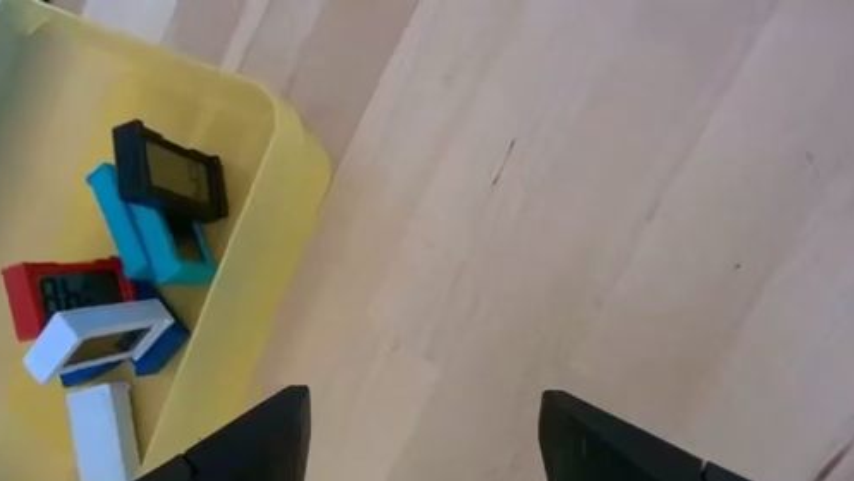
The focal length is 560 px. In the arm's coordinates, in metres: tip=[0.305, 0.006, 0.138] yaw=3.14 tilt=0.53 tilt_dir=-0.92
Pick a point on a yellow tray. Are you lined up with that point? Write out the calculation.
Yellow tray: pixel (66, 78)
Going straight down, the gripper lands at: (507, 378)
Error right in the image: about -0.246 m
Error up in the image: about 0.175 m
Image right, in the arm's axes = (cos(yaw), sin(yaw)) = (cos(3.14), sin(3.14)) = (-1.000, 0.002)
Image up, in the arm's axes = (-sin(yaw), cos(yaw)) = (-0.002, -1.000)
Move = error right * image right + error up * image up = -0.246 * (-1.000, 0.002) + 0.175 * (-0.002, -1.000) = (0.246, -0.175) m
Target = tip + move = (0.305, 0.006) + (0.246, -0.175) = (0.551, -0.169) m
Length of the move = sqrt(0.246^2 + (-0.175)^2) = 0.302 m
Lined up (within 0.02 m)? 0.302 >= 0.02, so no
